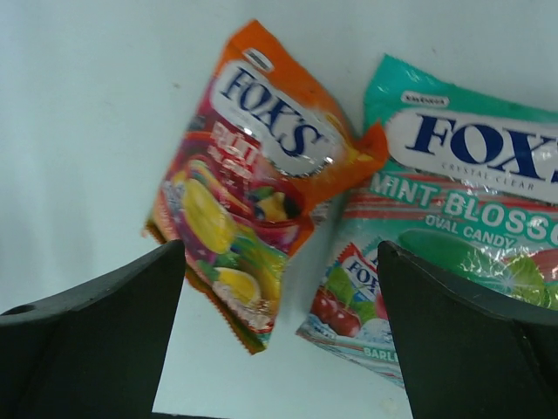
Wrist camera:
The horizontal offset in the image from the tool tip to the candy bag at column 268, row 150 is 0.006 metres to the left.
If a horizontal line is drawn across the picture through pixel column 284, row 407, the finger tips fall above it.
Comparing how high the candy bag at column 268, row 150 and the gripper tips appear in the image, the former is higher.
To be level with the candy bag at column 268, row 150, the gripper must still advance 0.051 metres.
